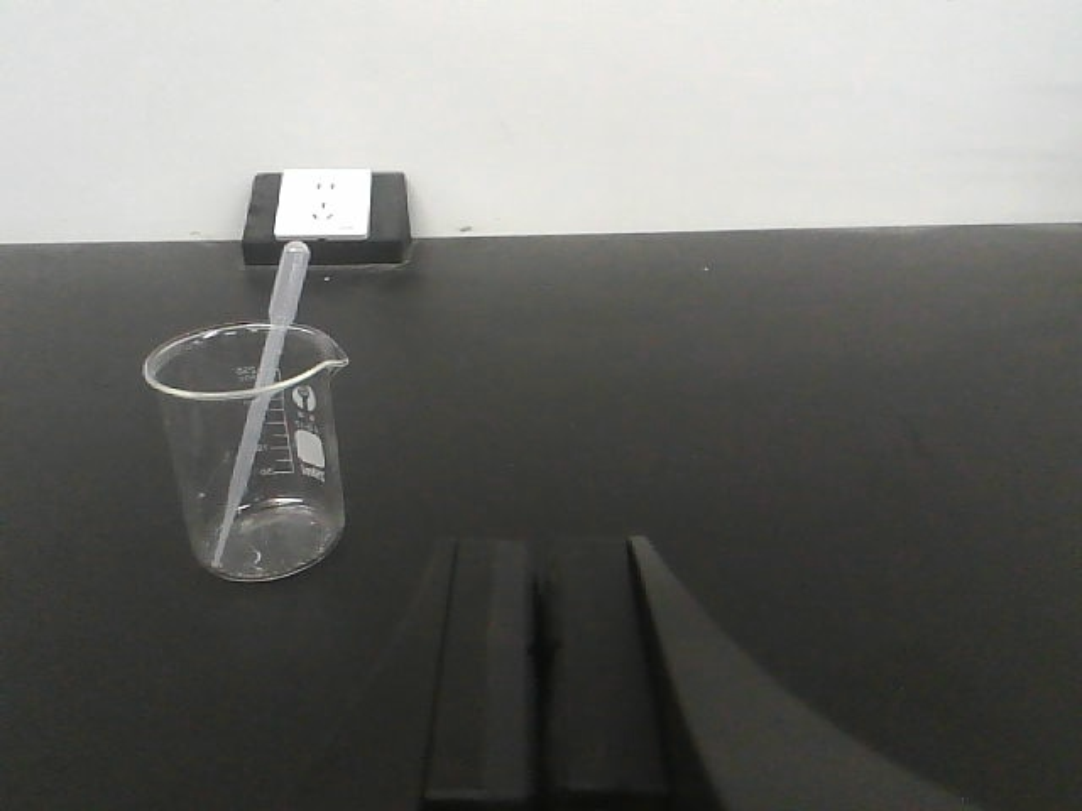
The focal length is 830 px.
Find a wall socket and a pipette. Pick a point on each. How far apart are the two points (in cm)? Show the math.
Wall socket: at (325, 203), depth ≈ 80.8 cm
Pipette: at (259, 406), depth ≈ 33.4 cm
Offset in the image plane ≈ 20.4 cm
Depth offset = 80.8 - 33.4 = 47.4 cm
Distance = sqrt(offset in the image plane^2 + depth offset^2) = sqrt(20.4^2 + 47.4^2) = 51.6 cm
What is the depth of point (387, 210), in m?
0.815
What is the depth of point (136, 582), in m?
0.371
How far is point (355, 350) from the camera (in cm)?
60.6
